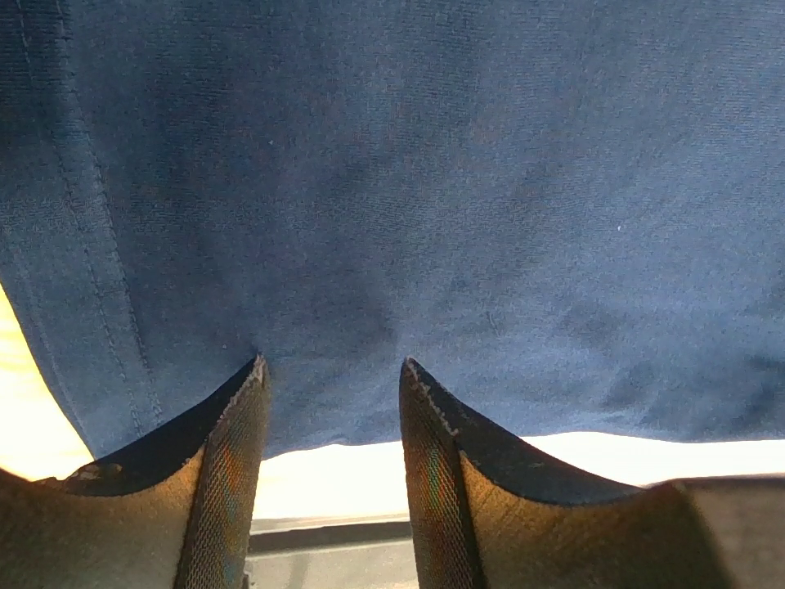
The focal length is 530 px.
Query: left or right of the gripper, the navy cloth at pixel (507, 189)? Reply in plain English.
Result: Right, I think.
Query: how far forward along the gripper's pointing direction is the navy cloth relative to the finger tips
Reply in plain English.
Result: Looks like 21 millimeters.
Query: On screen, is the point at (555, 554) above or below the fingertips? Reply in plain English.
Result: The point at (555, 554) appears below the fingertips in the frame.
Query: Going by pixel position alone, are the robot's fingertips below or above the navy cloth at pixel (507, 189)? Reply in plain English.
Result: The robot's fingertips appear below the navy cloth at pixel (507, 189) in the image.
